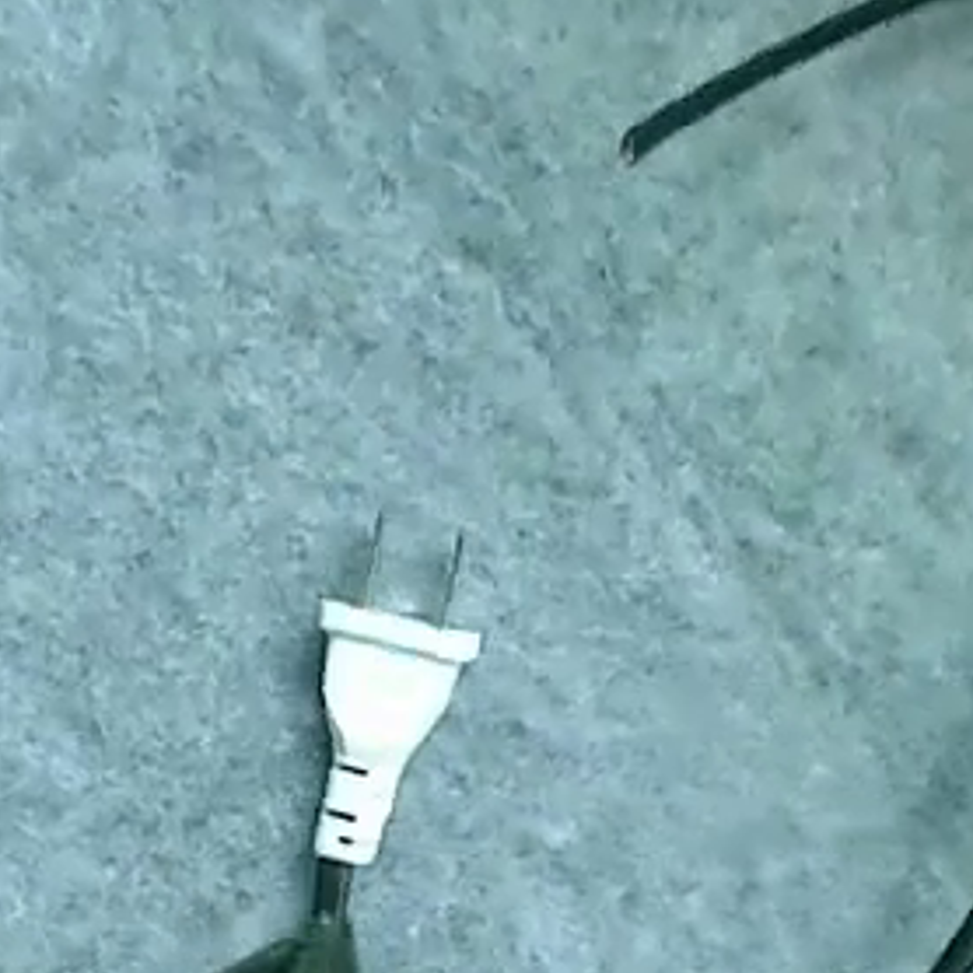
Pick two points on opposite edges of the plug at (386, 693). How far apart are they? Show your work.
Actual size ≈ 2.0 cm
Opposite edges: (322, 692), (448, 694)
Apparent size = sqrt((448 - 322)^2 + (694 - 692)^2) = 126 px
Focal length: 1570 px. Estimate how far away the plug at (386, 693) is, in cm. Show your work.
Depth = focal length * actual size / apparent size = 1570 * 2.0 / 126 = 24.9 cm
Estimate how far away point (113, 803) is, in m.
0.26
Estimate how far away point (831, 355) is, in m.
0.26
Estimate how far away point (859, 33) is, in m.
0.26
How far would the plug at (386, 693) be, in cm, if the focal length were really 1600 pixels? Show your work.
Depth = focal length * actual size / apparent size = 1600 * 2.0 / 126 = 25.4 cm
